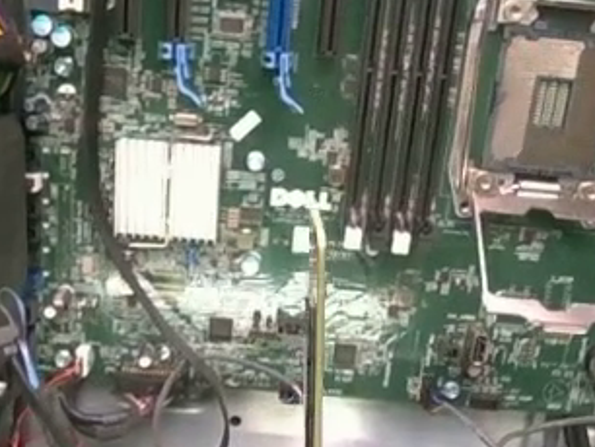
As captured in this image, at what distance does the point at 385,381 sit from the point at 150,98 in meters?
0.17

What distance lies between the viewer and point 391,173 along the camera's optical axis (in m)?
0.33

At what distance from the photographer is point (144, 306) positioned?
13.14 inches

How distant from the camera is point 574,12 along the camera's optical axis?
1.046ft

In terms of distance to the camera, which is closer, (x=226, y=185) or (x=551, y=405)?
(x=226, y=185)

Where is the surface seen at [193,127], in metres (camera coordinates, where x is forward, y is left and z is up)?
(0.327, 0.044, 0.040)

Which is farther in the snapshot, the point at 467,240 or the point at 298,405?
the point at 298,405

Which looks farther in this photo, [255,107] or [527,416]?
[527,416]

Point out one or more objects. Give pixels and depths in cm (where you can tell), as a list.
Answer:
- ram [319, 370]
- open CPU socket [553, 115]: 32.8 cm
- green motherboard [240, 311]: 34.7 cm

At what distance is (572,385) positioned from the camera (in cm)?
36.2

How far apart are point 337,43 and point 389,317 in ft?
0.41

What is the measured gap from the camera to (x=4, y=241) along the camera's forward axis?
285 mm

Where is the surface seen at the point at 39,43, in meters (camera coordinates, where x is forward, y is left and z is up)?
(0.307, 0.103, 0.071)

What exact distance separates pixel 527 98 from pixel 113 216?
0.18 metres

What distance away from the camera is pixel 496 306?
293mm

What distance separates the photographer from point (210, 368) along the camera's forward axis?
35.3 cm

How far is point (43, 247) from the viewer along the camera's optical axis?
13.30 inches

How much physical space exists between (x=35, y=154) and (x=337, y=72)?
5.20 inches
